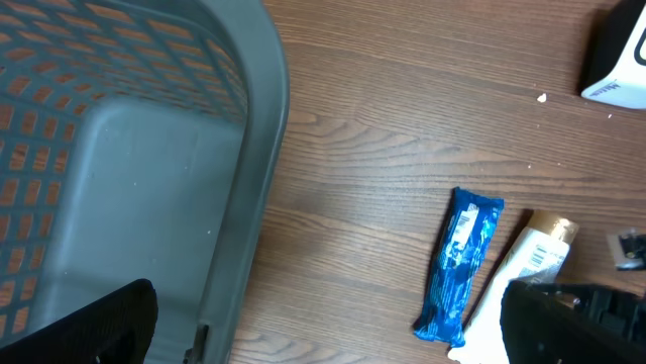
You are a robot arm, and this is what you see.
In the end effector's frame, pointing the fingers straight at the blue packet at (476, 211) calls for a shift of 0.180 meters right and 0.128 meters down.
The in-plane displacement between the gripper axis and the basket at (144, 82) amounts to 0.180 meters left and 0.019 meters up.
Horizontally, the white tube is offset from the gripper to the right.
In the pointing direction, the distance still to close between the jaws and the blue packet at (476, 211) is 0.261 meters.
